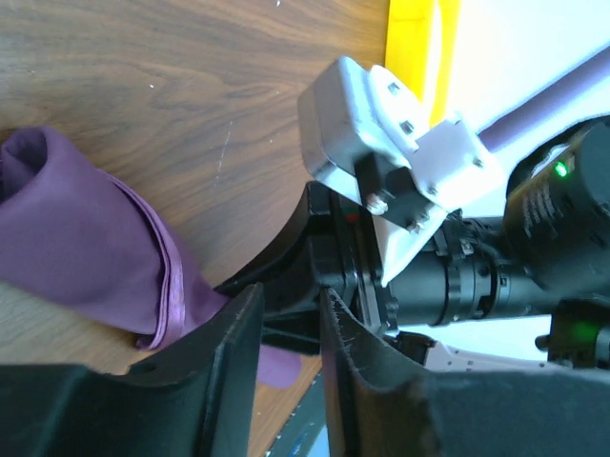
- the spot at (110,308) / the napkin @ (87,248) distance: 1.3 in
- the napkin @ (87,248) depth (from camera): 5.5 in
- the spot at (110,308) camera depth: 6.2 in
- spatial distance the spot at (98,413) to the spot at (182,224): 7.8 in
- the spot at (10,315) / the spot at (210,28) distance: 7.0 in
- the spot at (368,128) depth: 4.1 in
- estimated 3D distance, the spot at (129,21) to the spot at (368,128): 5.4 in
